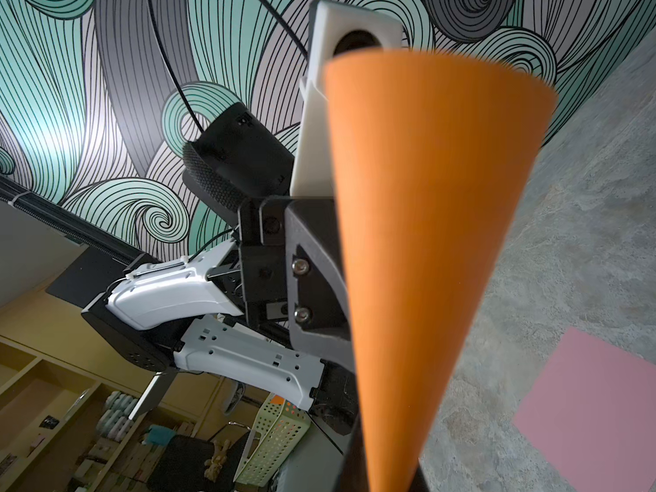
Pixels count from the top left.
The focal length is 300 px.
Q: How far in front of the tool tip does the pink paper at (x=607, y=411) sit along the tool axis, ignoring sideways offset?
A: I'd say 11.5cm.
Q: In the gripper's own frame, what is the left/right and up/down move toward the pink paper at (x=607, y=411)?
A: Move 20.3cm right and 14.1cm down.
